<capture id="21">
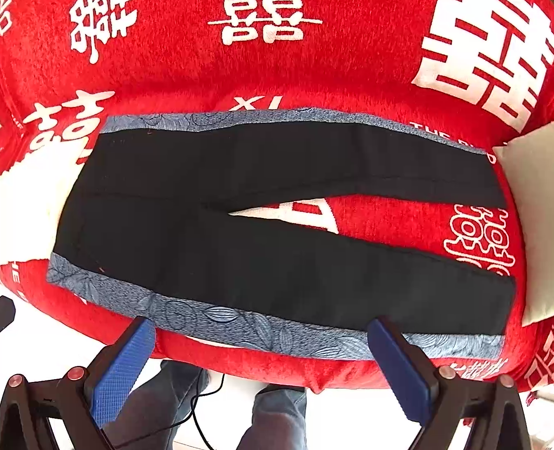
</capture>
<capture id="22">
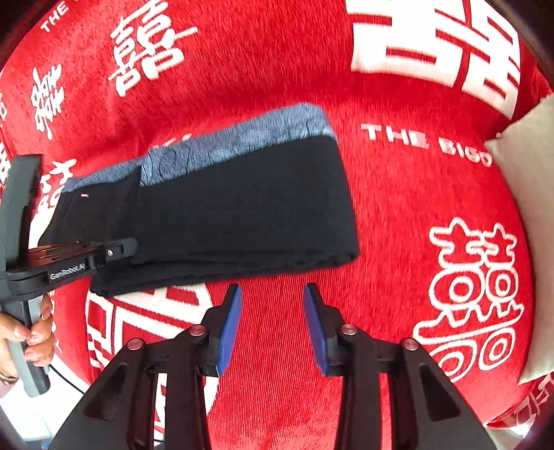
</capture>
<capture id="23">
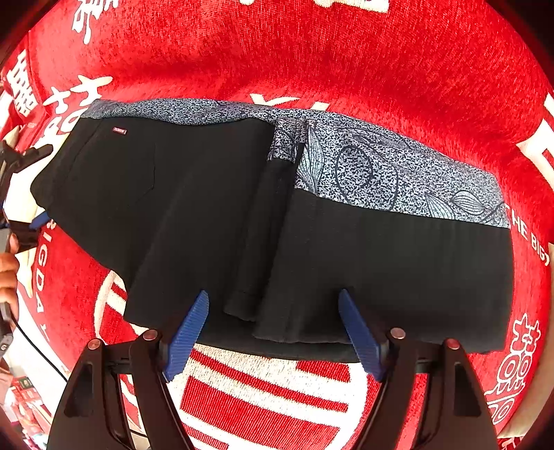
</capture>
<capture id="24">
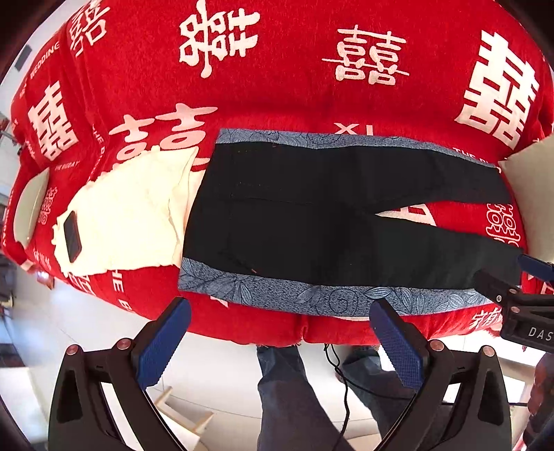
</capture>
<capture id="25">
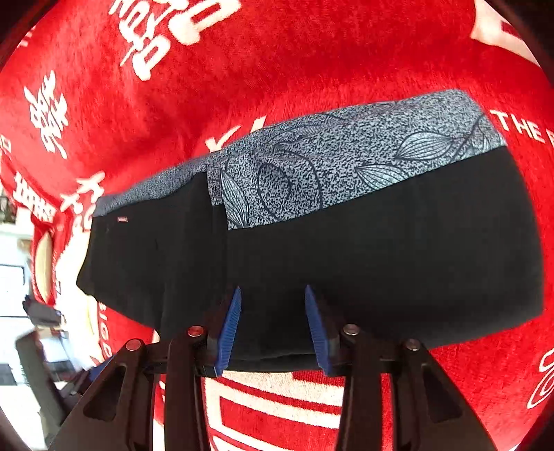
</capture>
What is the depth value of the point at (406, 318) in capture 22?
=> 14.4 centimetres.
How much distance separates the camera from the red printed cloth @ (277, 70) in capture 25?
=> 16.2 centimetres.
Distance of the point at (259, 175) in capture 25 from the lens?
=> 13.9 centimetres.
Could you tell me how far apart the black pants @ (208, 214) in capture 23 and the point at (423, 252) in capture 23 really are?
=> 15.2 centimetres.
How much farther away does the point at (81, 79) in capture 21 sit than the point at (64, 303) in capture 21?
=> 5.1 centimetres.
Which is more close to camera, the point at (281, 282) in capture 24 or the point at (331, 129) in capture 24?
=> The point at (281, 282) in capture 24.
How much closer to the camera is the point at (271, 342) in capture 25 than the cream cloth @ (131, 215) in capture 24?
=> 26.8 centimetres.
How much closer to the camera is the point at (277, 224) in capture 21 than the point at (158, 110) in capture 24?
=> 11.7 centimetres.
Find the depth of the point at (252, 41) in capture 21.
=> 34.4 centimetres.
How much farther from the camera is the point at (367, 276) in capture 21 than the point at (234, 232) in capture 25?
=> 14.2 centimetres.
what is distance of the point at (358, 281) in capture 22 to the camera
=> 16.4 centimetres.
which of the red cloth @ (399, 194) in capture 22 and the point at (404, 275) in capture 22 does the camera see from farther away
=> The red cloth @ (399, 194) in capture 22.
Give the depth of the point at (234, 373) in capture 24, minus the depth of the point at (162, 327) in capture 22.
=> 55.4 centimetres.
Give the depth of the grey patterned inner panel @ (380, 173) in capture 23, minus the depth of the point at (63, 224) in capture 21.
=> -21.1 centimetres.
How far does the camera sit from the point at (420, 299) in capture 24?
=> 30.0 centimetres.
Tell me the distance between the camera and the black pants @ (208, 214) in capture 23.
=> 15.0 centimetres.
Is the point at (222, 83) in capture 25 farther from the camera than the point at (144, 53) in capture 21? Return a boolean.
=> False
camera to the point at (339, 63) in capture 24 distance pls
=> 32.8 centimetres.
